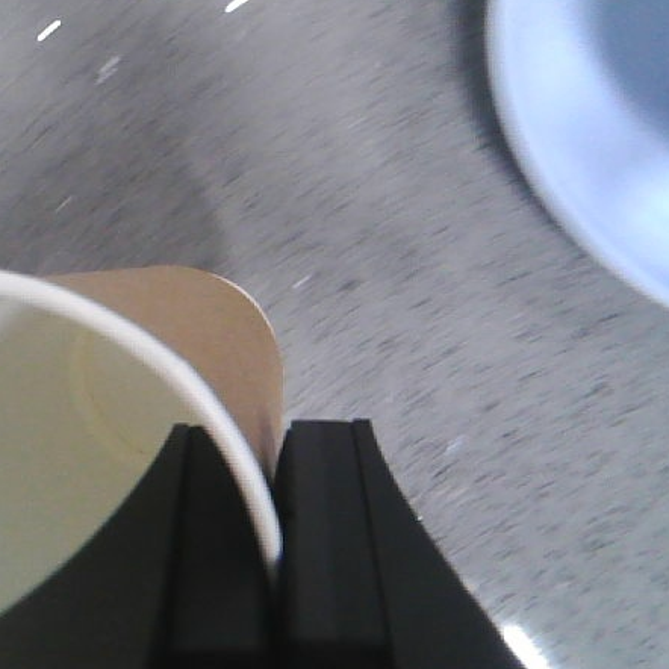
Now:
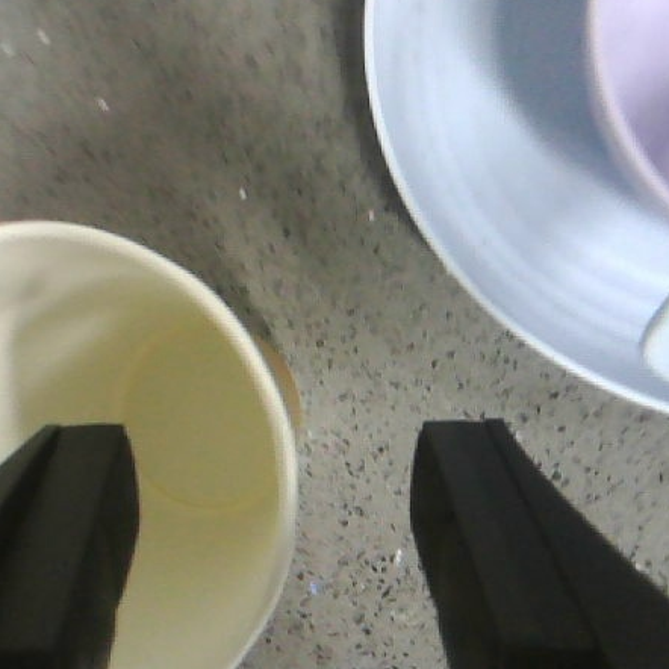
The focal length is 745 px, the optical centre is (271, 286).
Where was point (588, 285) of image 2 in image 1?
[652, 223]
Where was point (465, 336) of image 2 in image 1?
[538, 262]
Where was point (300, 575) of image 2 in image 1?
hidden
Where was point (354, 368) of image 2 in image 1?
[440, 279]
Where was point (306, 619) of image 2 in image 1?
hidden
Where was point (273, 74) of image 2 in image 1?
[398, 26]
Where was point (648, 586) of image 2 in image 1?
on the gripper
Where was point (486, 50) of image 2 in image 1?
[586, 24]
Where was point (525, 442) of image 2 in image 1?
[581, 354]
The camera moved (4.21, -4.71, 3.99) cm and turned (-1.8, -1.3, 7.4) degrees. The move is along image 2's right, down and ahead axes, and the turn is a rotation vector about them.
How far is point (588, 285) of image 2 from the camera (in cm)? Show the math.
Match in image 1: (652, 223)
Lens distortion: small
With the camera's turn undone = (652, 223) rotated by (1.8, 1.3, -7.4) degrees = (662, 148)
Shift in y = 148 - 285 = -137 px
Pixels from centre = 148 - 286 = -138 px
Depth = (focal length * move down - pixels from centre * move ahead) / shift = (745 * (-4.71) - (-138) * 3.99) / (-137) = (-3508.95 - (-550.62)) / (-137) = -2958.33 / (-137) = 21.6 cm
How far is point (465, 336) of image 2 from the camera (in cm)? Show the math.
Match in image 1: (538, 262)
Lens distortion: small
With the camera's turn undone = (538, 262) rotated by (1.8, 1.3, -7.4) degrees = (551, 203)
Shift in y = 203 - 336 = -133 px
Pixels from centre = 203 - 286 = -83 px
Depth = (focal length * move down - pixels from centre * move ahead) / shift = (745 * (-4.71) - (-83) * 3.99) / (-133) = (-3508.95 - (-331.17)) / (-133) = -3177.78 / (-133) = 23.9 cm
